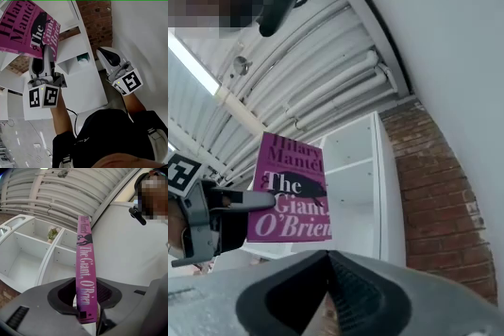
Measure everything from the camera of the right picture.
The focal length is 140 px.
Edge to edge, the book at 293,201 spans 156 mm.
